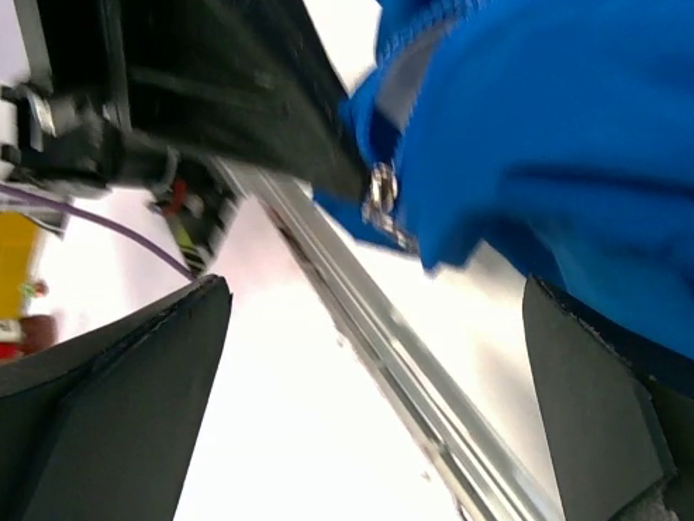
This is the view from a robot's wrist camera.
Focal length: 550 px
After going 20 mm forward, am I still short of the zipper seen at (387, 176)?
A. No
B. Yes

B.

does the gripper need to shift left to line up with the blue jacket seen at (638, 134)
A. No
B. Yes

A.

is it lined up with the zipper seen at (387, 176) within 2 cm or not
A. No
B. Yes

B.

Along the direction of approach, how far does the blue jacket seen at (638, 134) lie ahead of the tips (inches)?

0.4 in

